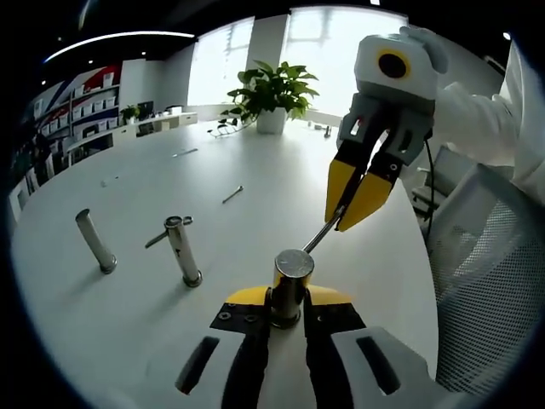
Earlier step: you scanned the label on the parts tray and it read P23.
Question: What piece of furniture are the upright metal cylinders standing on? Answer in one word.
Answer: Table

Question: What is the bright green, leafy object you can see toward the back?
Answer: A plant

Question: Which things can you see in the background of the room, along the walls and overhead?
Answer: Shelves, windows and ceiling lights

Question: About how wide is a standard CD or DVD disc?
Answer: About 12 cm

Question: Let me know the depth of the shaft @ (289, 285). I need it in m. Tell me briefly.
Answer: From the viewpoint of this photo, the shaft @ (289, 285) is 0.085 m away.

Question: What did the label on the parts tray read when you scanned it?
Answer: P23

